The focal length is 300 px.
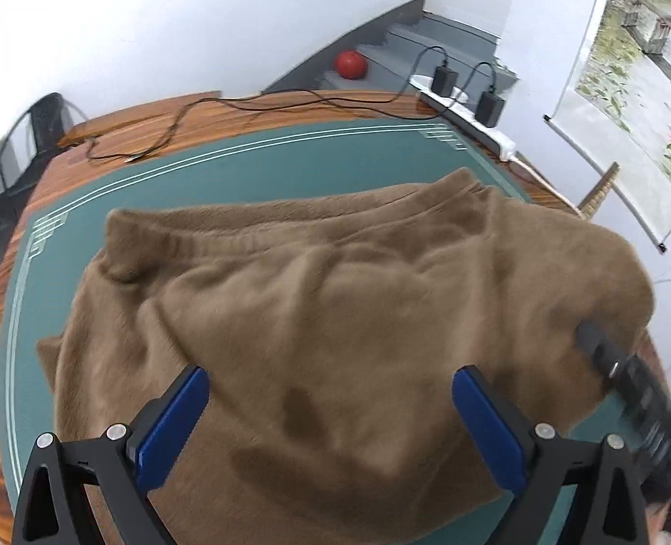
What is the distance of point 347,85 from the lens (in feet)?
5.04

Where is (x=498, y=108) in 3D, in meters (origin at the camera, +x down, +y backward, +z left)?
(-0.317, -0.442, -0.311)

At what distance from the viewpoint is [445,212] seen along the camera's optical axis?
11.62 inches

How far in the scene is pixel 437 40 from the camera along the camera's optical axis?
1.33 meters

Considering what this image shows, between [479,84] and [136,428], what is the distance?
5.341 ft

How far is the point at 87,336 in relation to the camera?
6.79 inches

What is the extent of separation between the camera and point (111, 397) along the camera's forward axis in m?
0.14

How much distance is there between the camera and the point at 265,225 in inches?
10.16

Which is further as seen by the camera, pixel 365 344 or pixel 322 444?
pixel 365 344

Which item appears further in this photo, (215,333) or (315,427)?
(215,333)

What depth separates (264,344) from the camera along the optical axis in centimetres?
18.4

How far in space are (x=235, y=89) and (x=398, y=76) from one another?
97.4 cm

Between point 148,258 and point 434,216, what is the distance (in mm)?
276

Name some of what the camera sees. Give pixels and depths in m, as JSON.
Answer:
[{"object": "brown fleece garment", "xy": [317, 340], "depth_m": 0.189}]

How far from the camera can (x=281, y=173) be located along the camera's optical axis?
35.3 centimetres

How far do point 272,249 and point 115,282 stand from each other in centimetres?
14.1

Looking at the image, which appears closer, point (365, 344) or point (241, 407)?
point (241, 407)

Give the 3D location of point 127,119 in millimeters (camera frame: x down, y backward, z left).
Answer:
(-798, -1096, 1054)
